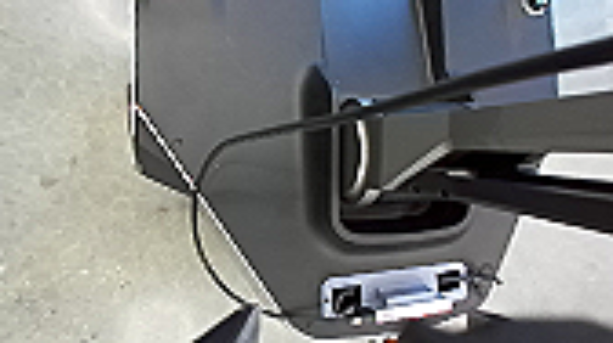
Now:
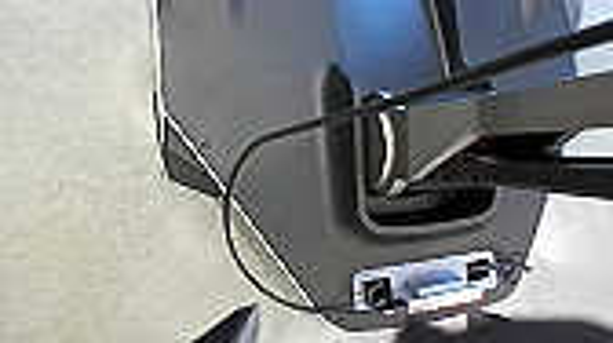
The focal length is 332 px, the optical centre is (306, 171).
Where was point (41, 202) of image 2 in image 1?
out of view
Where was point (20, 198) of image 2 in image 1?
out of view
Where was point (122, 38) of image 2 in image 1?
out of view
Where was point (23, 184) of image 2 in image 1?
out of view
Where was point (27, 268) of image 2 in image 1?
out of view
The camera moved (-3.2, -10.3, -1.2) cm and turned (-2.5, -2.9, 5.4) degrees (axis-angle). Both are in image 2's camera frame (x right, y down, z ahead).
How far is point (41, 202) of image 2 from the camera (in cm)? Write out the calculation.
In image 1: out of view, so can't triangulate
Depth by eye ≈ 62.1 cm
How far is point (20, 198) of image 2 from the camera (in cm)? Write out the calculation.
In image 1: out of view, so can't triangulate
Depth by eye ≈ 59.7 cm
